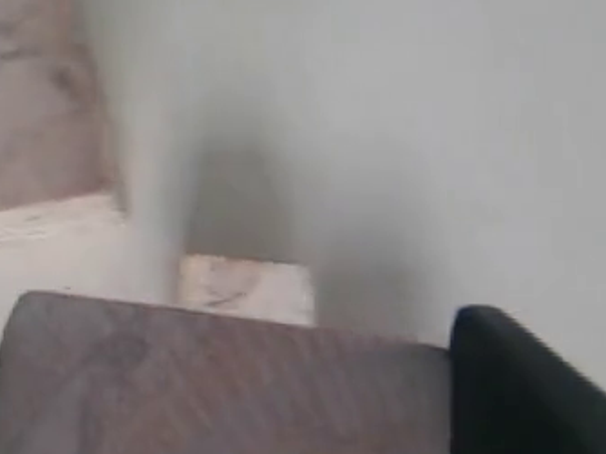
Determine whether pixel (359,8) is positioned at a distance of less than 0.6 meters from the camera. yes
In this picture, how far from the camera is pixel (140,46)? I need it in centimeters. Pixel (140,46) sits about 30.2 centimeters away.
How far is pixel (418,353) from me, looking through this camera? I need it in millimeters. 110 millimeters from the camera.
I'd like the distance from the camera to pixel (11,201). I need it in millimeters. Looks like 213 millimeters.
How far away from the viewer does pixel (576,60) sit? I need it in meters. Roughly 0.322 meters.
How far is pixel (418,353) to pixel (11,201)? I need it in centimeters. I'd say 13.4 centimeters.
